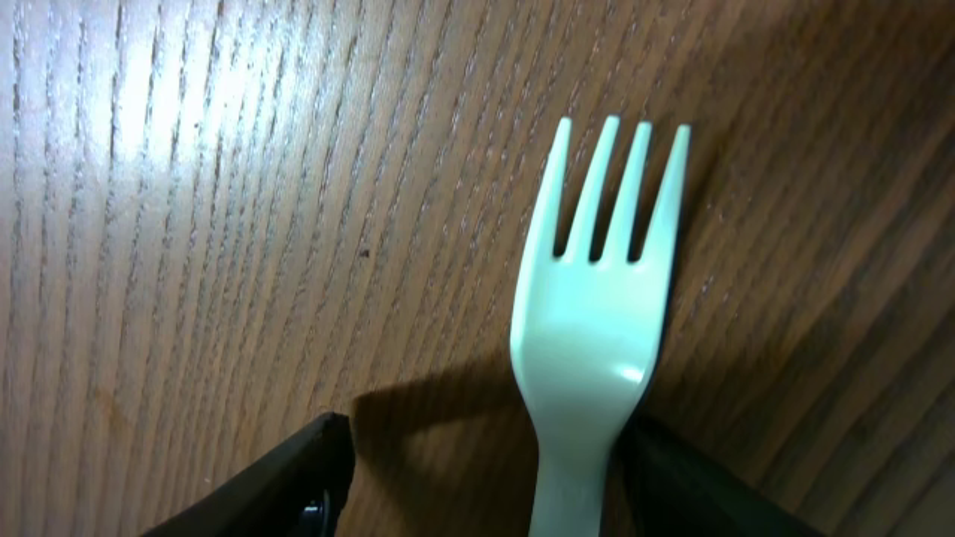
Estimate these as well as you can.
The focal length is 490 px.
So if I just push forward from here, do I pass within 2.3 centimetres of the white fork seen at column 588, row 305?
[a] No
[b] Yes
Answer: a
